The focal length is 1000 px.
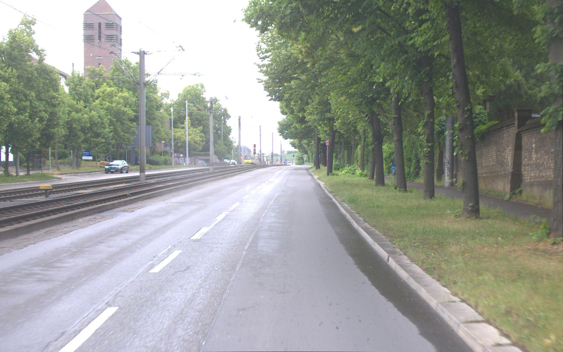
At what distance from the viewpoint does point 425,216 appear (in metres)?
22.0

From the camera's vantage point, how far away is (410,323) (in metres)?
9.23

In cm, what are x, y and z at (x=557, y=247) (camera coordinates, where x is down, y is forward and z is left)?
(101, 1374, -381)

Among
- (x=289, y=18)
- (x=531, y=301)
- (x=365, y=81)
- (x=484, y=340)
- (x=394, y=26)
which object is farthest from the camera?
(x=365, y=81)

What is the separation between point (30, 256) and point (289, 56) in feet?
94.2

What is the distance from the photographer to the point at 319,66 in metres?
40.0

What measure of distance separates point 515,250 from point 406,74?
17988 mm

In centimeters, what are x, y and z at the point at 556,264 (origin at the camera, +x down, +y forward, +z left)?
(112, 1231, -339)

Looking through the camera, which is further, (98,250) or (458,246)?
(98,250)

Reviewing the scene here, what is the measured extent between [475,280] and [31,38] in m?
65.8

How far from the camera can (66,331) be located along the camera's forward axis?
28.8 ft

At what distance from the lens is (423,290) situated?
11.2m

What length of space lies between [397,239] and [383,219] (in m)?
4.60

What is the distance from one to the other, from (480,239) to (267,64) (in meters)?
29.7

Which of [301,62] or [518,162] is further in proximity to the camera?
[301,62]

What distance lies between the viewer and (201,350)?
7905 mm

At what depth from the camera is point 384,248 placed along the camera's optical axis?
53.6 feet

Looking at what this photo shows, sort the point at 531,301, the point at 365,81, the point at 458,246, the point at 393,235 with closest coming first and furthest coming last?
the point at 531,301
the point at 458,246
the point at 393,235
the point at 365,81

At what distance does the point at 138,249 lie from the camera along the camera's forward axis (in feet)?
54.0

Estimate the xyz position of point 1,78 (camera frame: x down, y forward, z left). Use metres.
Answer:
(-5.45, 58.96, 16.31)

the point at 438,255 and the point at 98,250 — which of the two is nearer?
the point at 438,255

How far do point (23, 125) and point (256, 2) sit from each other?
4411 centimetres

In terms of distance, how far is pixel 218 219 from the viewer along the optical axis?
2409cm
